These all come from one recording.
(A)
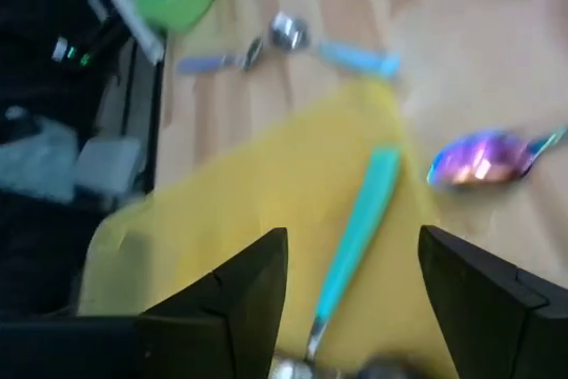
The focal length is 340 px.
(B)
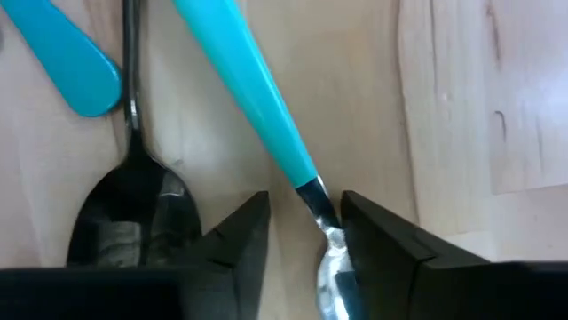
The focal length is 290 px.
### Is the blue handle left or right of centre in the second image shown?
Left.

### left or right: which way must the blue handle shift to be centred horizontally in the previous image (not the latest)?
Left.

